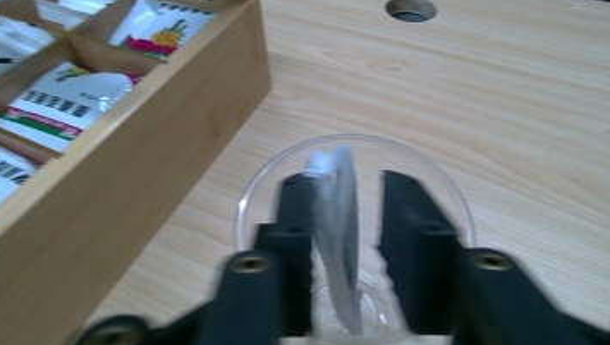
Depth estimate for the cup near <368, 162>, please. 244 mm
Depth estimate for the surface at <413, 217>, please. 81 mm
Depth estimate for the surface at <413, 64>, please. 305 mm
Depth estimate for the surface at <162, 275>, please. 202 mm
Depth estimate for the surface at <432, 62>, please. 306 mm
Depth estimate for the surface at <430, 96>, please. 280 mm
